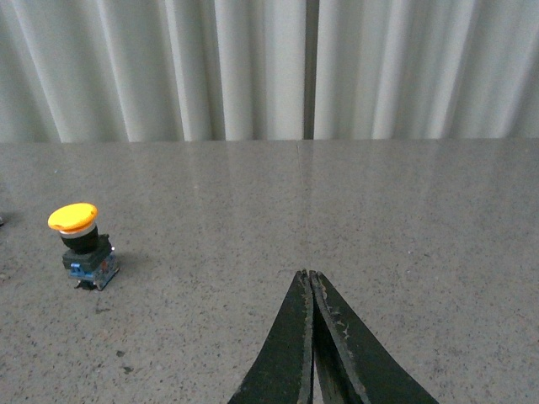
Does the yellow cap at x=73, y=218 measure less than 60 millimeters from side to side?
1: No 2: Yes
-> 2
